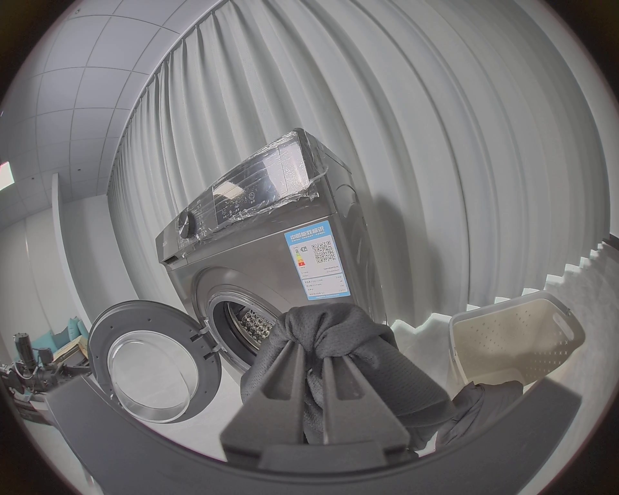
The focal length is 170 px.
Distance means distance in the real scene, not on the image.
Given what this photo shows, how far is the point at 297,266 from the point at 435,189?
0.721 metres

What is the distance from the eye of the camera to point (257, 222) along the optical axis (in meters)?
0.247

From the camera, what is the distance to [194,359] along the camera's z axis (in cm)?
40.7

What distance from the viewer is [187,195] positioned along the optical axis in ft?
3.320

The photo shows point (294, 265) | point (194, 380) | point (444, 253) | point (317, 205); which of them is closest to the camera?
point (317, 205)

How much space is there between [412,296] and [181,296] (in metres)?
0.974

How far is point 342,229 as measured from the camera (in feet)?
0.718

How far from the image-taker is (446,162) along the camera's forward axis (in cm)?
51.9

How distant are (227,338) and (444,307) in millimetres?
1027

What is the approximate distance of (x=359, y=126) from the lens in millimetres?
625

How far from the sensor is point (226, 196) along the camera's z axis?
25.7 centimetres

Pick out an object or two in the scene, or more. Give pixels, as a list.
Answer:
- bunched black garment (335, 334)

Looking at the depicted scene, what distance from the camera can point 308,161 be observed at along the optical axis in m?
0.195

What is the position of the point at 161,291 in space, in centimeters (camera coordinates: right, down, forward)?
(-192.0, 57.8, 167.2)

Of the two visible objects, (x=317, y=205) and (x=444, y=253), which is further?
(x=444, y=253)

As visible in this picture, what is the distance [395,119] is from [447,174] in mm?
340

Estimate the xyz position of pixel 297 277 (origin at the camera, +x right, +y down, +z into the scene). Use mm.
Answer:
(-19, 47, 254)
